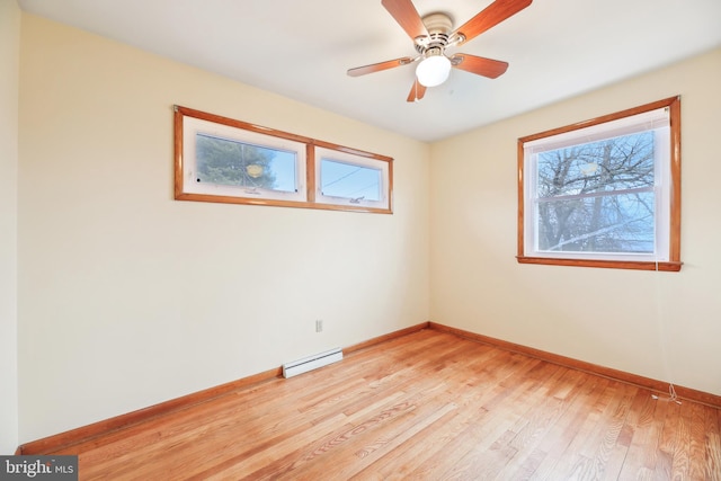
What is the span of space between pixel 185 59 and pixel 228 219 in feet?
3.82

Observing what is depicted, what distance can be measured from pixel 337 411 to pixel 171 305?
1.40 meters

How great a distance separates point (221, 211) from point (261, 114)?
0.91 metres

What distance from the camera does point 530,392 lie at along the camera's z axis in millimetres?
2262

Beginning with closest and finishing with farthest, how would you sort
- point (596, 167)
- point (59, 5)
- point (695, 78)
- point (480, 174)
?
point (59, 5) → point (695, 78) → point (596, 167) → point (480, 174)

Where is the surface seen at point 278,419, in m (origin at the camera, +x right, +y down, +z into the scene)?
(-0.55, 1.21, 1.94)

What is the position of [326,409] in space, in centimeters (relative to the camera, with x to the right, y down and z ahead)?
(-25, 122, 206)

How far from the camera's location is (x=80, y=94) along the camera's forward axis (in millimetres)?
1745

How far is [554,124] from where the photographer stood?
2.77 meters

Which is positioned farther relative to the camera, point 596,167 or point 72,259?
point 596,167

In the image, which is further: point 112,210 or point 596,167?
point 596,167

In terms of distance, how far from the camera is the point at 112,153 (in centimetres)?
184

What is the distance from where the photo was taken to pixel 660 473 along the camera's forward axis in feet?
4.87

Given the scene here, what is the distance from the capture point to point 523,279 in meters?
3.00

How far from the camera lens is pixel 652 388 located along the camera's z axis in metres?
2.27

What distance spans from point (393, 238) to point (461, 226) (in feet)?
2.80

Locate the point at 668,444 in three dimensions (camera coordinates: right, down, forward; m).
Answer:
(1.81, 1.20, 1.68)

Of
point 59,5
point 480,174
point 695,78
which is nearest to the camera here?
point 59,5

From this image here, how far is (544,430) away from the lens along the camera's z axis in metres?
1.82

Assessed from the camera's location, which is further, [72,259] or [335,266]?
[335,266]

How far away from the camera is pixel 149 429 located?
1838 millimetres

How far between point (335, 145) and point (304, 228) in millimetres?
910

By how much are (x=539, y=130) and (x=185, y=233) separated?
3.34 m
